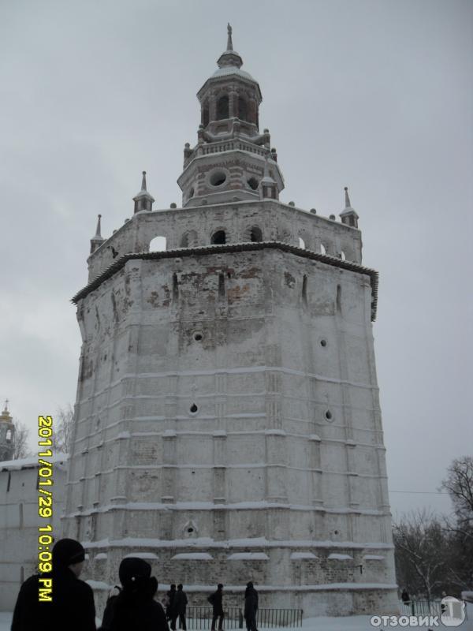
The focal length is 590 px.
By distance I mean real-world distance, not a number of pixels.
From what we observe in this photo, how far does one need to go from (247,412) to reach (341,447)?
12.7 feet

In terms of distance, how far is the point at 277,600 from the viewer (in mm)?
17969

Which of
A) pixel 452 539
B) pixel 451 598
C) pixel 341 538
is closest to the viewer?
pixel 451 598

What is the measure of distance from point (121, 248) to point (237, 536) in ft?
41.8

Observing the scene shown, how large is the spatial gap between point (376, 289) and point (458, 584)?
81.9ft

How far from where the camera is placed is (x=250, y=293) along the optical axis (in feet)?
73.0

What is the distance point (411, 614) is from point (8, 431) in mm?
41490

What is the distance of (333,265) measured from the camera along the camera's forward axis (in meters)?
24.1

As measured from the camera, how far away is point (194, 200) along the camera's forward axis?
2714 centimetres

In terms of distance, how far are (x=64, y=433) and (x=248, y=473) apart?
30.8m

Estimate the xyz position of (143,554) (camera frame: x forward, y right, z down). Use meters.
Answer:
(19.08, -3.00, 7.73)

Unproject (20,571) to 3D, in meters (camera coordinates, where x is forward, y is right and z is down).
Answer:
(26.89, -9.85, 11.69)

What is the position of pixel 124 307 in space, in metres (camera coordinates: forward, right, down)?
(23.52, -4.49, -0.33)

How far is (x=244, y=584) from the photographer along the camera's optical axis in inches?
722

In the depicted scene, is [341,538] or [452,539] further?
[452,539]

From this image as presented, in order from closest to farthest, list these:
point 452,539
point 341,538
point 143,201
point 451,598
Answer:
point 451,598 → point 341,538 → point 143,201 → point 452,539

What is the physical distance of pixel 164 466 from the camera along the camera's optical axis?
2012cm

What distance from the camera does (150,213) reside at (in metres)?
24.6

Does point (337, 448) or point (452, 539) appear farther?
point (452, 539)

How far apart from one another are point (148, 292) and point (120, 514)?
327 inches

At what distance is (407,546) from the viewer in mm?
41719

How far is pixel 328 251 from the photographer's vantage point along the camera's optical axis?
81.7 ft

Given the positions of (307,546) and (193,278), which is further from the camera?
(193,278)
